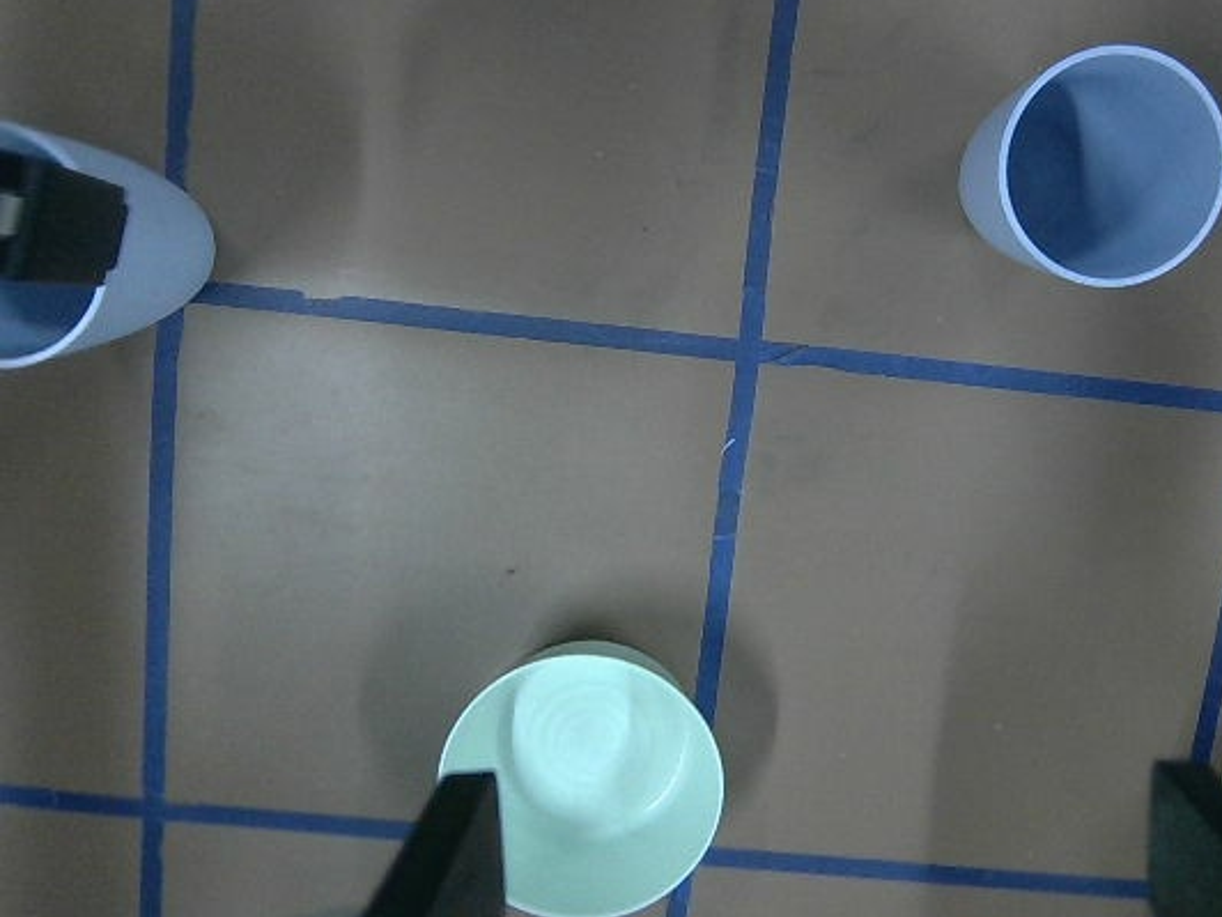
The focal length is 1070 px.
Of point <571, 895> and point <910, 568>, point <910, 568> is lower.
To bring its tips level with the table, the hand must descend 12 in.
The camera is 18 in above the table.
